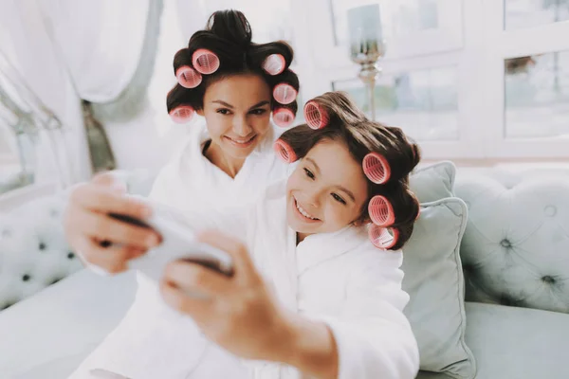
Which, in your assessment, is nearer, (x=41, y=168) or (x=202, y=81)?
(x=202, y=81)

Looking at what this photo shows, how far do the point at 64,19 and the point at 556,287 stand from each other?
4.47 feet

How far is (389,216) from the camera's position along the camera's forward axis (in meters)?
0.44

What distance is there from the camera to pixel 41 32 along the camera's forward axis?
122 cm

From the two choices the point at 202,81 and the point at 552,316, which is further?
the point at 552,316

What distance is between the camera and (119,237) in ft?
0.77

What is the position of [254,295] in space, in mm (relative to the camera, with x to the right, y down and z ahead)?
(-15, 53, 218)

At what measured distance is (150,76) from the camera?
1.26 metres

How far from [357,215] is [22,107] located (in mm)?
1075

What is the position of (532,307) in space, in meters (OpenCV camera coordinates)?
(0.44, 0.21, 0.78)

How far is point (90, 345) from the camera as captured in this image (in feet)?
2.69

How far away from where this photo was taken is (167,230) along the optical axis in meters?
0.24

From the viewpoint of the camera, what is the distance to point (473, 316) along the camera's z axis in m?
0.76

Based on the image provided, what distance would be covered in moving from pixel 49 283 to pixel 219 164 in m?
0.66

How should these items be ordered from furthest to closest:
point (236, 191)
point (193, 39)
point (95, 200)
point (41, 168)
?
point (41, 168)
point (236, 191)
point (193, 39)
point (95, 200)

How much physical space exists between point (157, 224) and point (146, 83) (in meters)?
1.13

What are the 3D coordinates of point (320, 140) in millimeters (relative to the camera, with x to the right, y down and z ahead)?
(41, -56, 502)

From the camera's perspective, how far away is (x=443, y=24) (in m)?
1.05

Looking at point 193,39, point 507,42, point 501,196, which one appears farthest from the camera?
point 507,42

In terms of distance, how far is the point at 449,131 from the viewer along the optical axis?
1.15 metres

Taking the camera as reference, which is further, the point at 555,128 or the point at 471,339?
the point at 555,128

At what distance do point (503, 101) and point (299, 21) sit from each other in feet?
1.84

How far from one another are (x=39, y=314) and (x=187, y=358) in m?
0.57
